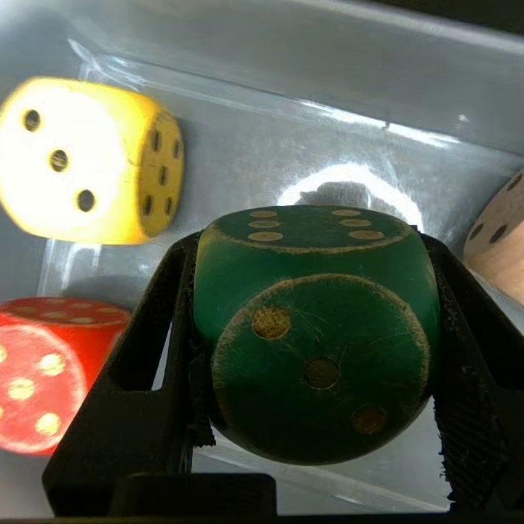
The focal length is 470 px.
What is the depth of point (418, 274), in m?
0.09
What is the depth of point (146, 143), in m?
0.15
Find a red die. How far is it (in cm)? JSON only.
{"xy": [27, 371], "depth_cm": 16.1}
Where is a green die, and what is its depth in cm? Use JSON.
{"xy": [315, 335], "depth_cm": 7.6}
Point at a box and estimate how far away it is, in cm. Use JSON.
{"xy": [246, 88], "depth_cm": 18.4}
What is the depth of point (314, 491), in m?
0.20
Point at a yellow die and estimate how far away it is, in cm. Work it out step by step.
Position in the image: (86, 161)
Opposite edges: (76, 242), (94, 83)
Size in pixels = √((94 - 76)² + (242 - 83)²) = 160 px
Actual size ≈ 5.1 cm
Depth = focal length · actual size / size in pixels = 470 · 5.1 / 160 = 15.0 cm
